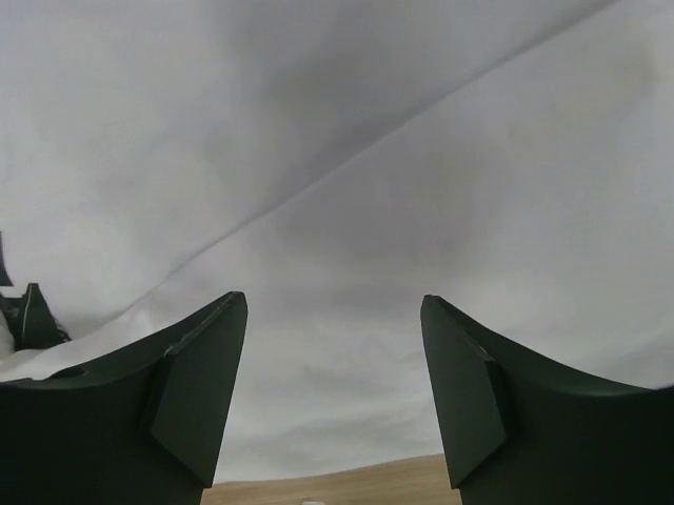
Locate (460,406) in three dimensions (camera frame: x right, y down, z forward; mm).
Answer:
(30, 38, 101)

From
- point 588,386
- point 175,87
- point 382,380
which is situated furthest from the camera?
point 382,380

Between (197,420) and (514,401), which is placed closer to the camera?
(514,401)

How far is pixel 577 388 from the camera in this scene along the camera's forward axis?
2.47 inches

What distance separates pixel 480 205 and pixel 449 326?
60 mm

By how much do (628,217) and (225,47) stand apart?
15.5 cm

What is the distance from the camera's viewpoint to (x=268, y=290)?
0.635ft

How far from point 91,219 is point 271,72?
0.12 m

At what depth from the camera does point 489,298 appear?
16.8 centimetres

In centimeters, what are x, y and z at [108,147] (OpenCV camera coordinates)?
(-10.0, -4.6, 17.9)

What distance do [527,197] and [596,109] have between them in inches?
1.34

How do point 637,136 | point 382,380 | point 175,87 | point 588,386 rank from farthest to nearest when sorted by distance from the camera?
point 382,380
point 175,87
point 637,136
point 588,386

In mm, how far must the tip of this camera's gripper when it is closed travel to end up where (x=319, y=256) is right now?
34

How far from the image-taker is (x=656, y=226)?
0.464 feet

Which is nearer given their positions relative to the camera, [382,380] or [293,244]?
[293,244]

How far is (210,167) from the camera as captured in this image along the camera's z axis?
17.2 centimetres

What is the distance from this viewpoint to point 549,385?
0.07 meters

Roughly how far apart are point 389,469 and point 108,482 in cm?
19.8

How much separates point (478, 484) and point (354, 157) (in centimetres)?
11.2

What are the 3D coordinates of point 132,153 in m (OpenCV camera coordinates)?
(-0.089, -0.043, 0.177)

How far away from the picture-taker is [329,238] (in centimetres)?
17.3

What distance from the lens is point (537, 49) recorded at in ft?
0.41

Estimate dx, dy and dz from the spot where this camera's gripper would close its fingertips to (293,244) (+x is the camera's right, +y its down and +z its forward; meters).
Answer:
(-0.017, -0.021, 0.030)

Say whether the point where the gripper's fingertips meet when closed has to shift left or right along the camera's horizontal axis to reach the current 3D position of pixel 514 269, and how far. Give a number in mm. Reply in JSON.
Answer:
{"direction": "right", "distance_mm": 71}

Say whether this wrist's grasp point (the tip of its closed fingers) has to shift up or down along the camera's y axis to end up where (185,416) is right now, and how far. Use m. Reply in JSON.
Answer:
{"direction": "down", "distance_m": 0.019}

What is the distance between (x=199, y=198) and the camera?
0.589ft

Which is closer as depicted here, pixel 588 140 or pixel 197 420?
pixel 197 420
